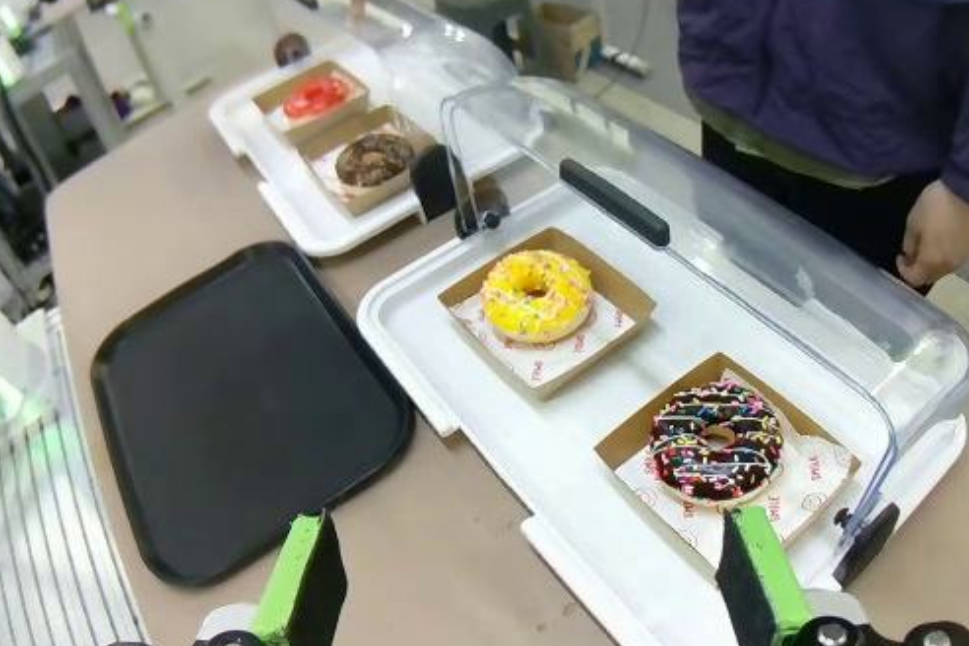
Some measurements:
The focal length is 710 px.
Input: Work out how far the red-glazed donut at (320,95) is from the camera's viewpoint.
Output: Relative to the camera, the red-glazed donut at (320,95) sits at a depth of 35.3 inches.
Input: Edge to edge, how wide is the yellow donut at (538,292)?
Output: Width-wise, the yellow donut at (538,292) comes in at 3.7 inches.
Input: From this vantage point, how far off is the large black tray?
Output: The large black tray sits 23.1 inches from the camera.
